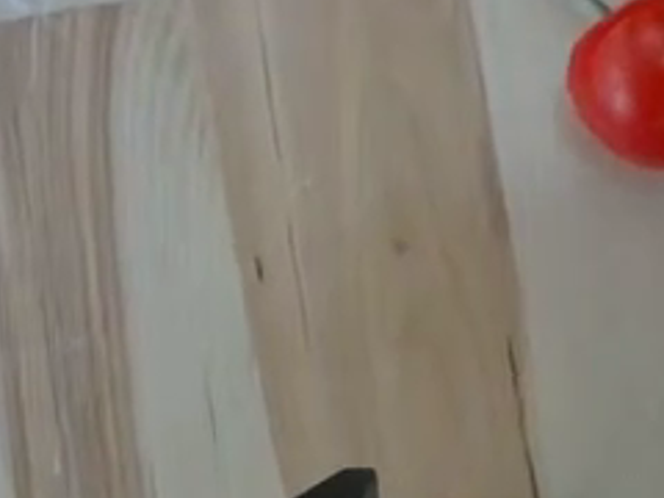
How far into the scene is the red cherry located at <657, 78>, counting from the camera? No need to be exact.

12 cm

Straight-line distance, the red cherry located at <657, 78> to pixel <413, 352>? No need to be exact.

6 cm

Find the distance between pixel <419, 131> and the camera. No need to be exact.

14 cm

